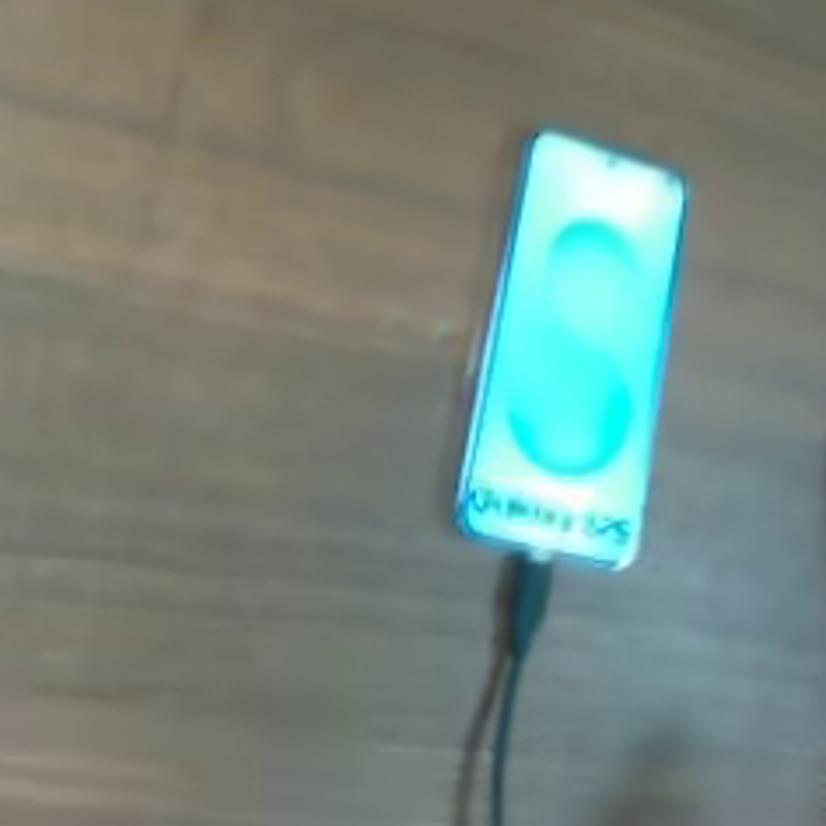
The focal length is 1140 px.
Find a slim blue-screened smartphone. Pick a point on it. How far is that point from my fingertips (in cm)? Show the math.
Where the fingertips would meet: pixel (361, 671), depth ≈ 9.5 cm
Slim blue-screened smartphone: pixel (554, 488), depth ≈ 39.5 cm
Ahead = object depth - fingertip depth = 39.5 - 9.5 = 30.0 cm
Right of the fingertips ≈ 6.4 cm
Down from the fingertips ≈ 4.2 cm
Straight-line distance = √(ahead² + right² + down²) = √(30.0² + 6.4² + 4.2²) = 31.0 cm
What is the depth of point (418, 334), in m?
0.391
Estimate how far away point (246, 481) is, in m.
0.361
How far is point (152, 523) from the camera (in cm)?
34.8
